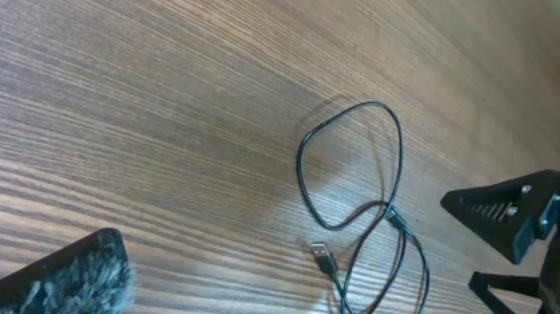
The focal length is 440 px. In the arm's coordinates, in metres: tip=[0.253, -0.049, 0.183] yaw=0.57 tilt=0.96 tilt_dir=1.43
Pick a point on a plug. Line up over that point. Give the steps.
Plug: at (327, 262)
Going straight down, the gripper lands at: (89, 216)
Gap right in the picture: about 0.179 m
Gap up in the picture: about -0.041 m
Picture right, in the arm's axes = (cos(yaw), sin(yaw)) = (cos(0.57), sin(0.57)) = (0.842, 0.540)
Picture up, in the arm's axes = (-sin(yaw), cos(yaw)) = (-0.540, 0.842)
Move = gap right * picture right + gap up * picture up = 0.179 * (0.842, 0.540) + (-0.041) * (-0.540, 0.842) = (0.173, 0.062) m
Target = tip + move = (0.253, -0.049) + (0.173, 0.062) = (0.426, 0.013) m
Length of the move = sqrt(0.173^2 + 0.062^2) = 0.184 m
Lined up already (within 0.02 m)? 0.184 >= 0.02, so no
